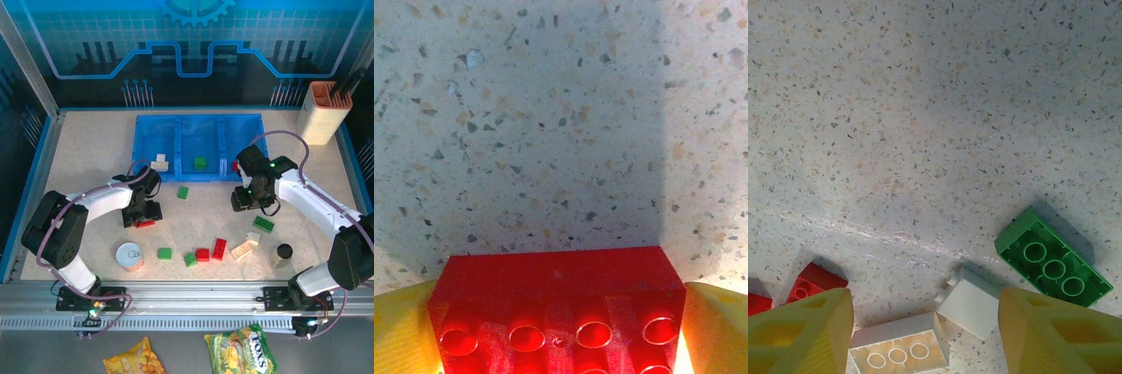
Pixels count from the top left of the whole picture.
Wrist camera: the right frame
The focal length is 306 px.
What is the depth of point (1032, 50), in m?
0.17
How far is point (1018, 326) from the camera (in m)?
0.08
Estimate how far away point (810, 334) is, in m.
0.06
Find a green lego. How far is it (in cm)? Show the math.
Pixel: (1053, 269)
Edges: (1009, 226), (1091, 305)
Size in the image = √((1091 − 1009)² + (305 − 226)²) = 114 px
Actual size ≈ 6.6 cm
Distance from the camera = focal length × actual size ÷ size in the image = 306 × 6.6 ÷ 114 = 17.7 cm
